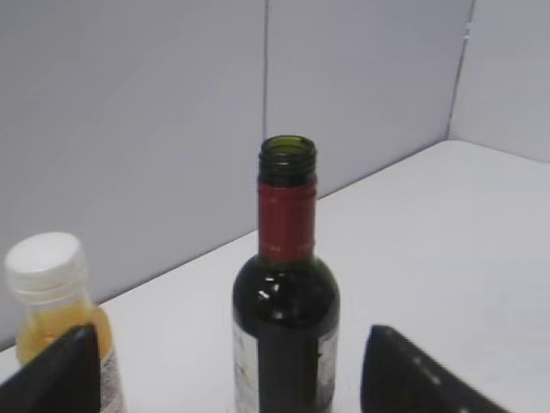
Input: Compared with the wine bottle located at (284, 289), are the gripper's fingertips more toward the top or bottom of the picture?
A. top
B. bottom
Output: B
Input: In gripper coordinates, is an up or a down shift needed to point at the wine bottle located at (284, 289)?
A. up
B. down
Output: B
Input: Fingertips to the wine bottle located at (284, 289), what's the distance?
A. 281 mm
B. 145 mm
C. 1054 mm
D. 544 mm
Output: B
